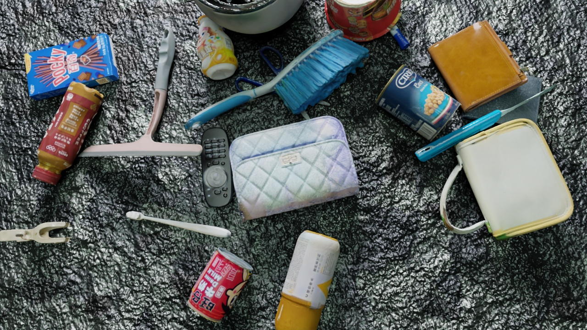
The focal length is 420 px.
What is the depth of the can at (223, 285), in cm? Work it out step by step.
Edges: (237, 256), (201, 316)
Real size parallel to the image plane ≈ 10.7 cm
Apparent size = √((237 - 201)² + (316 - 256)²) = 70 px
Depth = focal length × real size / apparent size = 420 × 10.7 / 70 = 64.2 cm
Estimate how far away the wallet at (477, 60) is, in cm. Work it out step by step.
Edges: (459, 31), (497, 97)
Real size parallel to the image plane ≈ 12.4 cm
Apparent size = √((497 - 459)² + (97 - 31)²) = 76 px
Depth = focal length × real size / apparent size = 420 × 12.4 / 76 = 68.5 cm
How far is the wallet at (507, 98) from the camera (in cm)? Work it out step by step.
Edges: (461, 114), (538, 113)
Real size parallel to the image plane ≈ 12.6 cm
Apparent size = √((538 - 461)² + (114 - 113)²) = 77 px
Depth = focal length × real size / apparent size = 420 × 12.6 / 77 = 68.7 cm
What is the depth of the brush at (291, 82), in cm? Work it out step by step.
Edges: (186, 129), (343, 34)
Real size parallel to the image plane ≈ 30.5 cm
Apparent size = √((343 - 186)² + (129 - 34)²) = 184 px
Depth = focal length × real size / apparent size = 420 × 30.5 / 184 = 69.6 cm
